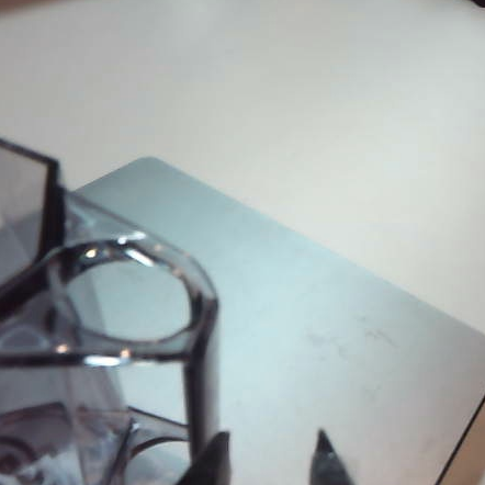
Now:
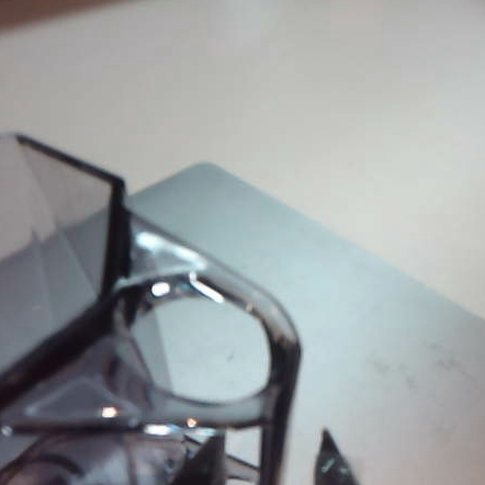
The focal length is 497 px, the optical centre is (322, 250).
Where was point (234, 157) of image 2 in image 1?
[178, 152]
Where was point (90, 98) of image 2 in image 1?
[31, 96]
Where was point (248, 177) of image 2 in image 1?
[193, 170]
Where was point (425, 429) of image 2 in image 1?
[353, 391]
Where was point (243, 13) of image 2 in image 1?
[186, 11]
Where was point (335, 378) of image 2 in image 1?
[272, 351]
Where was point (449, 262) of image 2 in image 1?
[383, 245]
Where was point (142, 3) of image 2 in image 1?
[83, 1]
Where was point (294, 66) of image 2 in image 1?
[238, 63]
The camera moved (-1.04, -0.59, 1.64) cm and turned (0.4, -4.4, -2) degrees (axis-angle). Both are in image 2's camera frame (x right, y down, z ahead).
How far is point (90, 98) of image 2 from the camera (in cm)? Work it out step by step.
Match in image 1: (31, 96)
Lens distortion: small
With the camera's turn undone = (31, 96) rotated by (-0.4, 4.4, 2) degrees = (86, 97)
Parallax in x = 86 - 90 = -4 px, too small to triangulate
Estimated depth: about 39.2 cm
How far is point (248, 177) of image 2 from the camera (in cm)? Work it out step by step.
Match in image 1: (193, 170)
Lens distortion: small
With the camera's turn undone = (193, 170) rotated by (-0.4, 4.4, 2) degrees = (236, 171)
Parallax in x = 236 - 248 = -12 px
Pixels from centre = 236 - 322 = -86 px
Depth = (focal length * move right - pixels from centre * move ahead) / parallax = (497 * (-1.04) - (-86) * 1.64) / (-12) = (-516.88 - (-141.04)) / (-12) = -375.84 / (-12) = 31.3 cm
